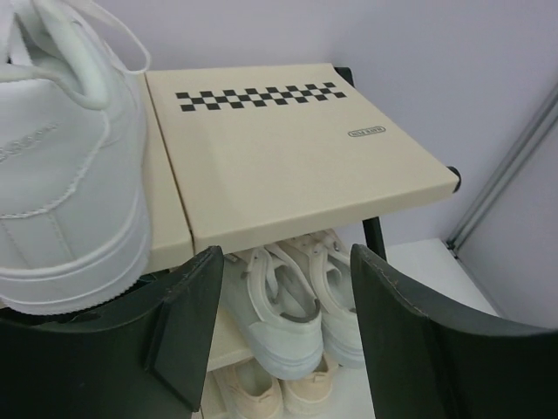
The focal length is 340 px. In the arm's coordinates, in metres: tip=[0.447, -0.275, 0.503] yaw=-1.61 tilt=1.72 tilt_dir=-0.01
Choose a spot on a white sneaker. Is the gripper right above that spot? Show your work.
White sneaker: at (268, 296)
Where the gripper would land: (272, 318)
Error right in the picture ≈ 0.005 m
Error up in the picture ≈ 0.102 m
Picture right, in the arm's axes = (cos(yaw), sin(yaw)) = (cos(-1.61), sin(-1.61)) = (-0.039, -0.999)
Picture up, in the arm's axes = (-sin(yaw), cos(yaw)) = (0.999, -0.039)
Move = error right × picture right + error up × picture up = 0.005 × (-0.039, -0.999) + 0.102 × (0.999, -0.039) = (0.102, -0.009) m
New position = tip + move = (0.447, -0.275) + (0.102, -0.009) = (0.549, -0.284) m
Distance to move = √(0.102² + (-0.009)²) = 0.102 m
Lined up (within 0.02 m)? 0.102 ≥ 0.02, so no
